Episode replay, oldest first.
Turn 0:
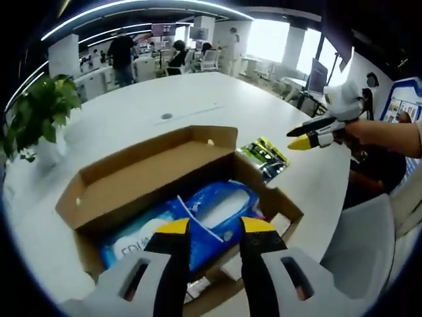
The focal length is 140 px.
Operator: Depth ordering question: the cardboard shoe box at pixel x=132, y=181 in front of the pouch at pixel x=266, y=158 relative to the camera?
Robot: Yes.
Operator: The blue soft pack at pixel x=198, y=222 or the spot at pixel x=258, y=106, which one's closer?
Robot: The blue soft pack at pixel x=198, y=222.
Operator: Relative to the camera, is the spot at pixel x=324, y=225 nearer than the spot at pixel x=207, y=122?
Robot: Yes.
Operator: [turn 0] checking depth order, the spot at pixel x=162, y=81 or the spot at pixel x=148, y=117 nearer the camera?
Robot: The spot at pixel x=148, y=117.
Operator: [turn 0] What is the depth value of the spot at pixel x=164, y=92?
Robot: Approx. 612 mm.
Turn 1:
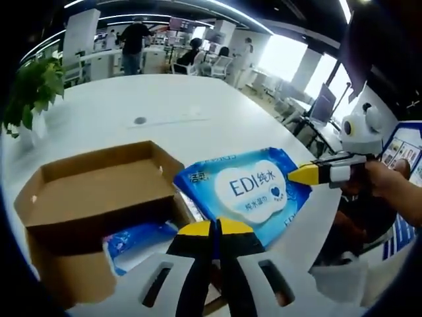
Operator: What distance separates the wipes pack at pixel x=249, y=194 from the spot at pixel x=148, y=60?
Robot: Approx. 3042 mm.
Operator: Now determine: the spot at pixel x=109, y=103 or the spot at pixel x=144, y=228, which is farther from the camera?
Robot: The spot at pixel x=109, y=103.
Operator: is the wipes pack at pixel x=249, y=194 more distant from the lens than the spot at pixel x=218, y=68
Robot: No.
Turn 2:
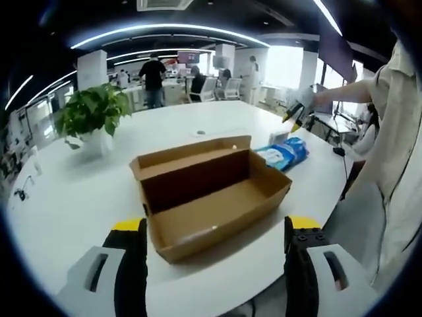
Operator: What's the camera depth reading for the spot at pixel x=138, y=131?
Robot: Approx. 635 mm.
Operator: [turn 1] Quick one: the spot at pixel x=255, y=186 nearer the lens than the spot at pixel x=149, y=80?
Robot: Yes.
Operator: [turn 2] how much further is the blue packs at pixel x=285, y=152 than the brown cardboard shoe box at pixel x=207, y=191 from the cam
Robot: Approx. 120 mm.
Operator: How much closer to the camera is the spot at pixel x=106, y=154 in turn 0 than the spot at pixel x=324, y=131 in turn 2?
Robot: 1526 mm.
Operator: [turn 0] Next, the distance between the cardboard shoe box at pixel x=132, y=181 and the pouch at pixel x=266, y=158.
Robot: Approx. 317 mm.
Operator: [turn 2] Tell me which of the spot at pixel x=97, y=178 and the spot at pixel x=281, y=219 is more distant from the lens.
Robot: The spot at pixel x=97, y=178.
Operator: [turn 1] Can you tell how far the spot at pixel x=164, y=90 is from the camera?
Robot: Approx. 588 mm.
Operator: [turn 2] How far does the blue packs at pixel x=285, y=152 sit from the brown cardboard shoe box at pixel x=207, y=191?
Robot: Approx. 324 mm.
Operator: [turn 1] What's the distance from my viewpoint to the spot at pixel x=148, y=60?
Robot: Approx. 2021 mm.
